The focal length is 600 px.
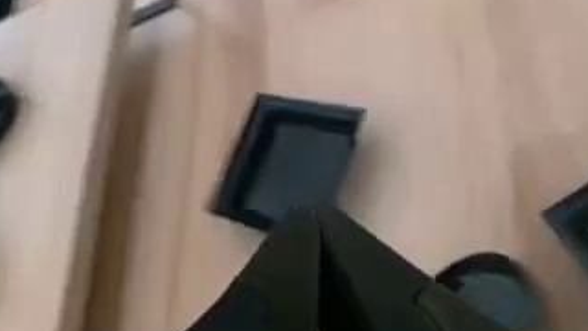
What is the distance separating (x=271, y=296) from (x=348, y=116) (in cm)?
19.3

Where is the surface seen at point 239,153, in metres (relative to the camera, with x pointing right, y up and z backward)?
(-0.026, 0.006, -0.284)

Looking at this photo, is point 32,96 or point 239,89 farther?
point 32,96

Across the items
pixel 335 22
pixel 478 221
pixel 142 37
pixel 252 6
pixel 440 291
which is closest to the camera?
pixel 440 291

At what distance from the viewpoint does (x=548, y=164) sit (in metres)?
0.221

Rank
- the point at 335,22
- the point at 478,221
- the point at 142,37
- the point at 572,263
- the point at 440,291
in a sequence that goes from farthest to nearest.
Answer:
the point at 142,37 → the point at 335,22 → the point at 478,221 → the point at 572,263 → the point at 440,291

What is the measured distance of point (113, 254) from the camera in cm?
32.2

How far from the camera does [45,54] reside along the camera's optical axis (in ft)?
1.169

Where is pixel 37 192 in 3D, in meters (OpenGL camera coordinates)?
(-0.134, -0.014, -0.304)

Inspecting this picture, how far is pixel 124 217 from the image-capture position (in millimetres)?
329

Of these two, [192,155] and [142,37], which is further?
[142,37]

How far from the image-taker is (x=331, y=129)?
0.266 metres

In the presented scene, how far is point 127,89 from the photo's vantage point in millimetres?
375

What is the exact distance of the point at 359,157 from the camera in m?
0.265

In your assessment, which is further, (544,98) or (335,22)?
(335,22)

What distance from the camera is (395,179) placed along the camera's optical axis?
25.2cm

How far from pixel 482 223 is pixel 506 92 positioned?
0.055 m

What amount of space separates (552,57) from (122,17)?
0.228m

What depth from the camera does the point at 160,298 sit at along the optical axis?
0.293 metres

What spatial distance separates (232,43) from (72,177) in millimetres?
117

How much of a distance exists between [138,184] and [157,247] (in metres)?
0.044

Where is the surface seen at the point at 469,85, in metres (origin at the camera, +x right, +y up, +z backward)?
(0.073, 0.033, -0.250)

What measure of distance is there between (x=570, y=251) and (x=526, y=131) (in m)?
0.048
